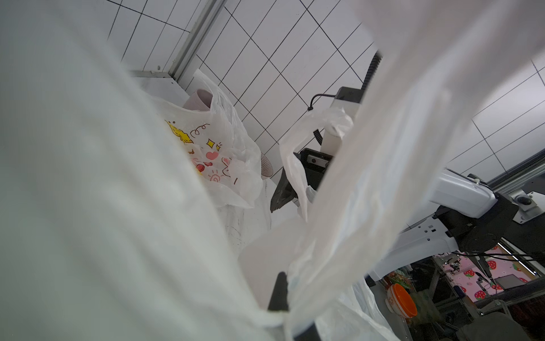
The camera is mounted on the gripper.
Checking: how far is the spot at pixel 292,14 from my camera right now in inches? Return JSON. -> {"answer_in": 22.3}
How far away does the spot at pixel 267,156 sit from the point where this was shot in inches? Return JSON. -> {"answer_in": 28.9}
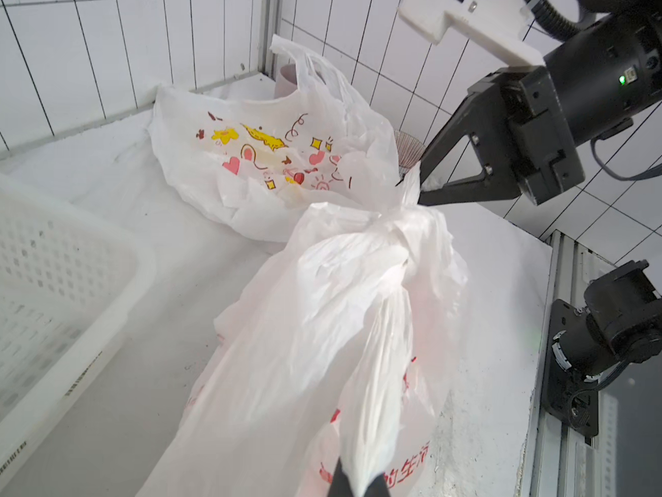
Checking: how far is the spot at pixel 633,401 from my camera right now in inches? Return JSON. -> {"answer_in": 17.1}
How far away does the spot at pixel 452,490 sit from the point where this was shot in inches? Return JSON. -> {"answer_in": 12.3}
